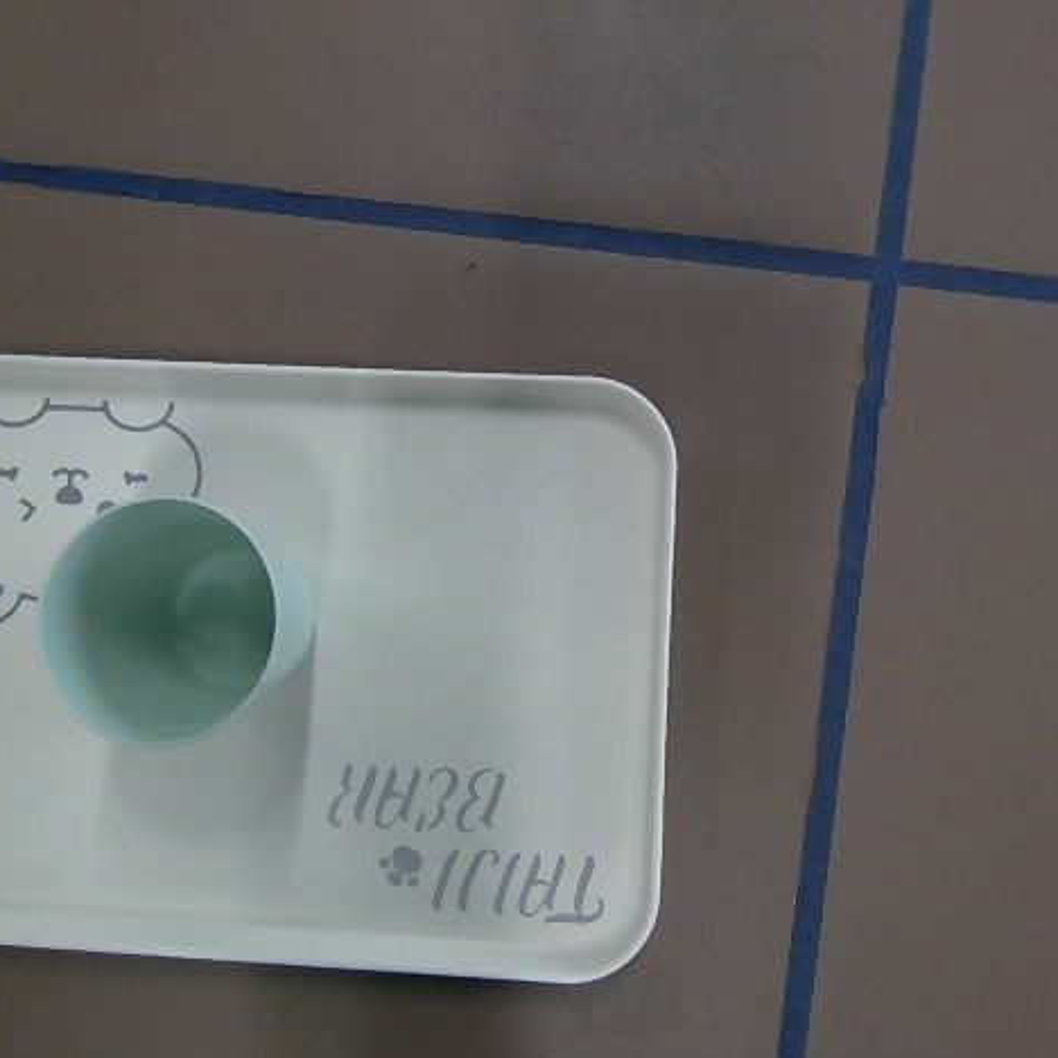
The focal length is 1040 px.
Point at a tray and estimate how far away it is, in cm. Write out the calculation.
Pixel: (437, 803)
Edges: (244, 959), (277, 368)
Size in pixels = √((277 − 244)² + (959 − 368)²) = 592 px
Physical size ≈ 22.4 cm
Depth = focal length × physical size ÷ size in pixels = 1040 × 22.4 ÷ 592 = 39.4 cm
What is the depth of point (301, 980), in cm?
39.5
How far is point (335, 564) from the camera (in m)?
0.40
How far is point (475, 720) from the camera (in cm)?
39.8
